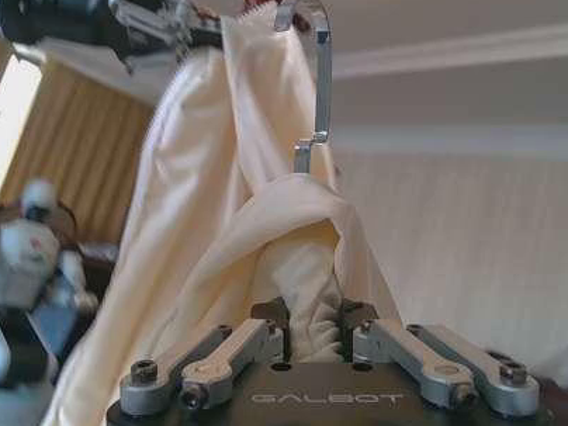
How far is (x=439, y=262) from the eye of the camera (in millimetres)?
4063

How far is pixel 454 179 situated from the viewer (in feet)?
13.652

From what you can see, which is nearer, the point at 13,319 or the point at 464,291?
the point at 13,319

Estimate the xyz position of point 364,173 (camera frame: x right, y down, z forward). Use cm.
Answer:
(70.8, -34.7, 480.3)

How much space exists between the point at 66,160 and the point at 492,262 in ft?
12.423

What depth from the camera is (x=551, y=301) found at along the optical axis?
343.6cm

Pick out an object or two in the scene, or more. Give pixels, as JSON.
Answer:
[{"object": "clothes", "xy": [248, 228]}, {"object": "silver hook", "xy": [322, 80]}]

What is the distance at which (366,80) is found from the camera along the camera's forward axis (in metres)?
3.841

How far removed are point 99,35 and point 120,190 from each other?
5245 mm

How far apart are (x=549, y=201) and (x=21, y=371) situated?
321.2 cm

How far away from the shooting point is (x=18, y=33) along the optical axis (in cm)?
39.6

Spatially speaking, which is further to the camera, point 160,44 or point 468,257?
point 468,257

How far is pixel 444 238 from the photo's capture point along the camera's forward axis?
13.394 ft

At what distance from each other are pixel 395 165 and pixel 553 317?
1735 mm

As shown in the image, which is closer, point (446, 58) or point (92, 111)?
point (446, 58)

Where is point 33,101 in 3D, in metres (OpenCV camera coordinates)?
(-2.250, -0.999, 4.872)

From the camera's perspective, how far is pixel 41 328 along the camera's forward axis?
2.628 meters

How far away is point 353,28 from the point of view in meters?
3.447
